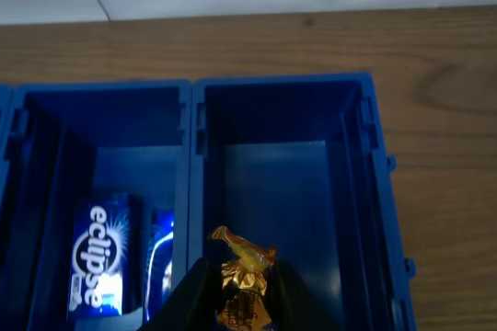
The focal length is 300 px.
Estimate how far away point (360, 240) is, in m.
0.170
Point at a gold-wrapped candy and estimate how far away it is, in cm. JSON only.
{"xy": [245, 316], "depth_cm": 7.7}
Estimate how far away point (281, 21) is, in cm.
28.3
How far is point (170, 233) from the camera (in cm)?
19.8
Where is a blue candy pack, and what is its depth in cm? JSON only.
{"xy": [101, 270], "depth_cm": 19.0}
